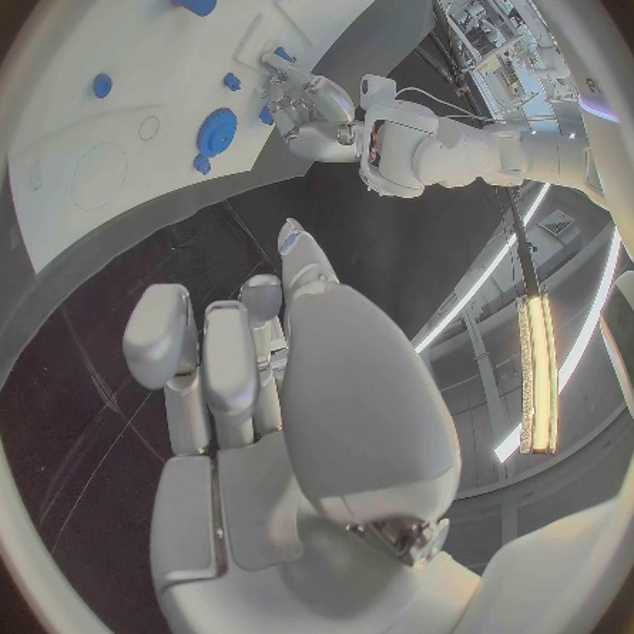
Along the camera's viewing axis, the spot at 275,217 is 925 mm out.
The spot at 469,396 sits 2089 mm from the camera.
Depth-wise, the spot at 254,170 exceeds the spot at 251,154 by 58 mm.
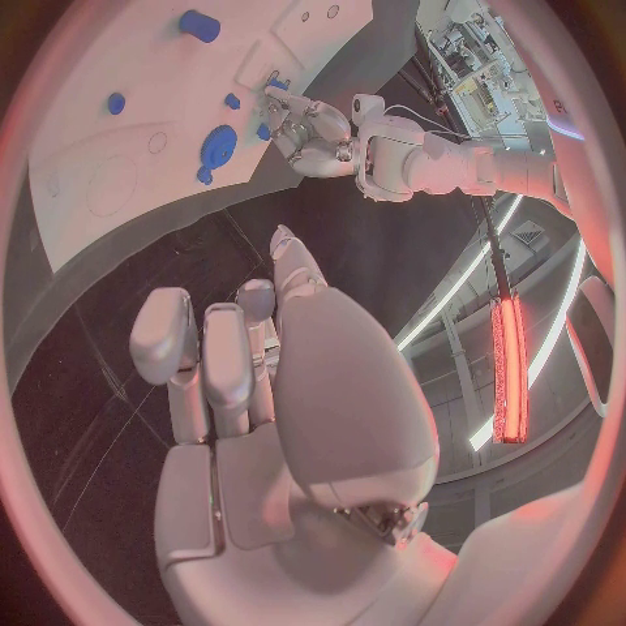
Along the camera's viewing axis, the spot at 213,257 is 727 mm out.
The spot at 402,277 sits 1098 mm from the camera.
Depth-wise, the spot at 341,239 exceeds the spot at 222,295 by 271 mm.
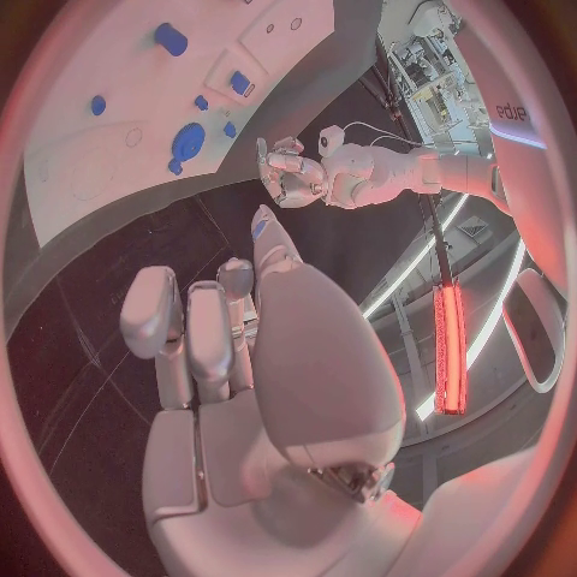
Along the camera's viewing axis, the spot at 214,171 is 363 mm out.
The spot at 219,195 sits 831 mm from the camera.
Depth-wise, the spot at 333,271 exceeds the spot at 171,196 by 880 mm.
